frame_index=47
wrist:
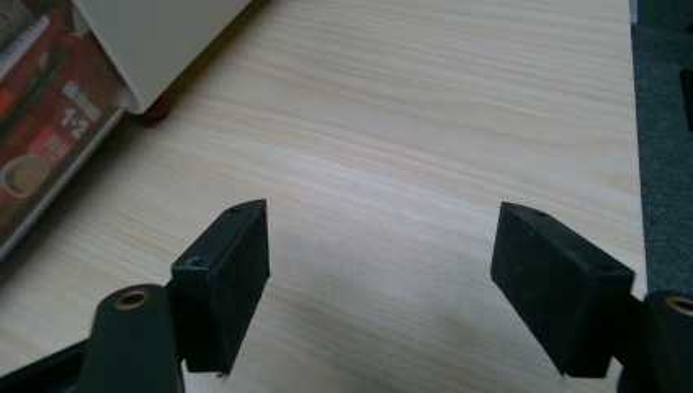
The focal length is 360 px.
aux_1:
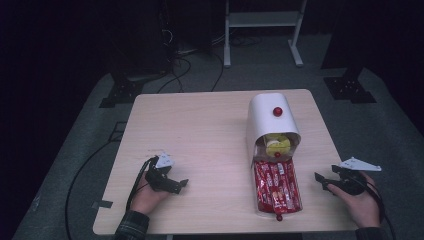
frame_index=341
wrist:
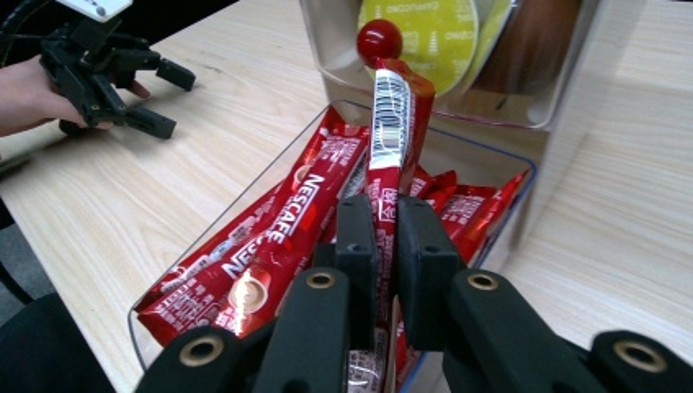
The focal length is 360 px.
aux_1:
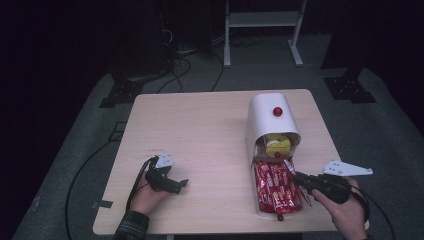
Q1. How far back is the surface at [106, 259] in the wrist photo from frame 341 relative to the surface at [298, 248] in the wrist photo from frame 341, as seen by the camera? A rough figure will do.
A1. 11 cm.

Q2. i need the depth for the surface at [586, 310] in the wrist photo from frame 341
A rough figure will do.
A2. 19 cm.

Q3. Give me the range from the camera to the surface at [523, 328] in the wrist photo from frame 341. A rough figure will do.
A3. 5 cm.

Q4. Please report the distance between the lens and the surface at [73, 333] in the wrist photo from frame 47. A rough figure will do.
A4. 11 cm.

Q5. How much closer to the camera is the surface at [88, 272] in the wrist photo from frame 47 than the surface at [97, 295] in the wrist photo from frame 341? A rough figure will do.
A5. 12 cm.

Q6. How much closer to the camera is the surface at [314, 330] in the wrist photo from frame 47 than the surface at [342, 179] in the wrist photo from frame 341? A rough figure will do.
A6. 6 cm.

